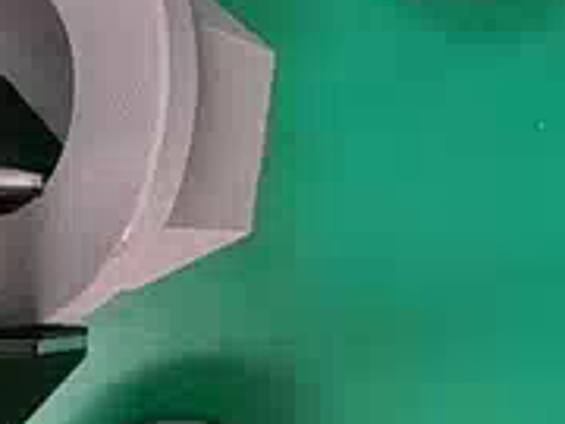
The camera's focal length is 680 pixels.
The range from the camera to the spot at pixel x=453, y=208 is 11 in.
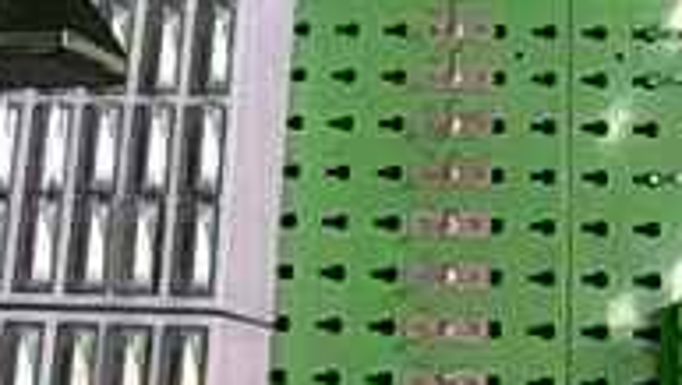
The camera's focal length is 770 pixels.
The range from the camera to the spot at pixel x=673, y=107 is 28 in.
